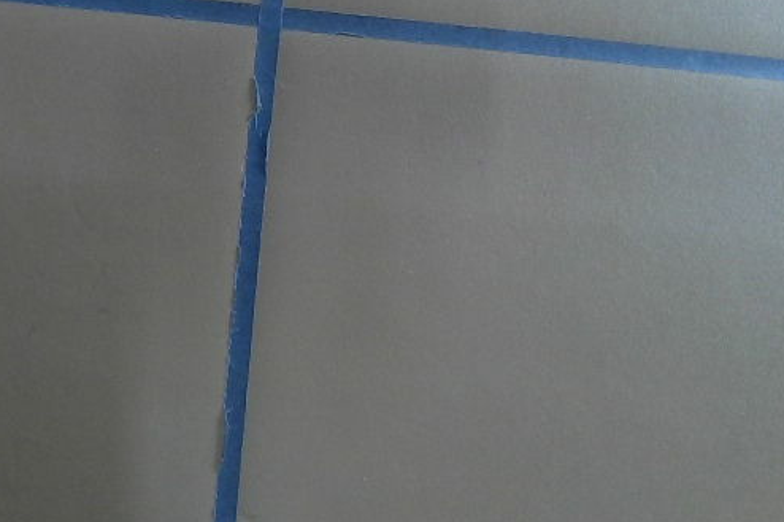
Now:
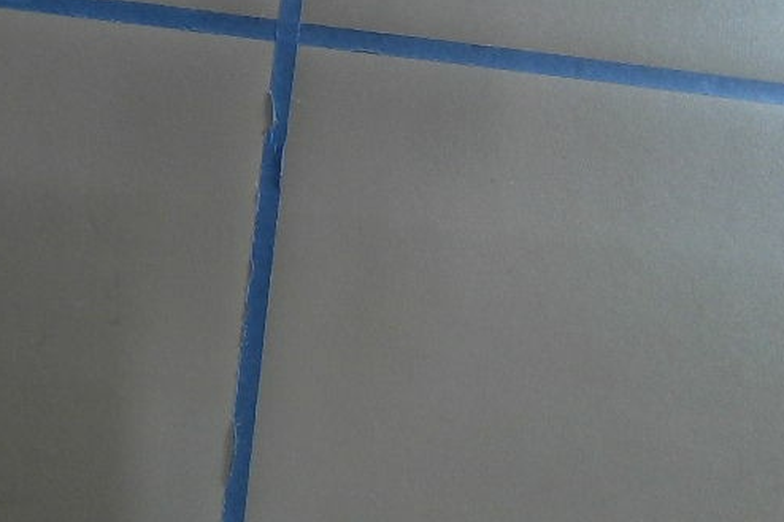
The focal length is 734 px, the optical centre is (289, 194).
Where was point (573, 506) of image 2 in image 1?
[567, 486]
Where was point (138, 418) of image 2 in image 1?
[130, 405]
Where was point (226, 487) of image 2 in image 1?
[218, 473]
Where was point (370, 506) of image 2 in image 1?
[363, 489]
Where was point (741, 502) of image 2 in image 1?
[736, 478]
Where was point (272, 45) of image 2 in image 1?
[255, 30]
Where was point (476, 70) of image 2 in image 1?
[461, 51]
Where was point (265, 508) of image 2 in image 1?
[259, 493]
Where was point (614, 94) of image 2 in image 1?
[600, 72]
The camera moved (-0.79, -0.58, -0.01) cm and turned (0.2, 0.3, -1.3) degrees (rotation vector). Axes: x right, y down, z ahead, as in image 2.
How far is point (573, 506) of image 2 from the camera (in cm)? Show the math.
Same point in image 1: (567, 486)
Lens distortion: small
With the camera's turn undone = (567, 486) rotated by (-0.2, -0.3, 1.3) degrees = (556, 495)
Disparity in x = 556 − 573 = -17 px
Pixels from centre = 556 − 289 = 267 px
Depth = (focal length × move right − pixels from centre × move ahead) ÷ disparity = (734 × (-0.79) − 267 × (-0.01)) ÷ (-17) = (-579.86 − (-2.67)) ÷ (-17) = -577.19 ÷ (-17) = 34.0 cm
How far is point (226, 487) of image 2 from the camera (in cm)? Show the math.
Same point in image 1: (218, 473)
Lens distortion: small
With the camera's turn undone = (218, 473) rotated by (-0.2, -0.3, 1.3) degrees = (208, 474)
Disparity in x = 208 − 226 = -18 px
Pixels from centre = 208 − 289 = -81 px
Depth = (focal length × move right − pixels from centre × move ahead) ÷ disparity = (734 × (-0.79) − (-81) × (-0.01)) ÷ (-18) = (-579.86 − 0.81) ÷ (-18) = -580.67 ÷ (-18) = 32.3 cm
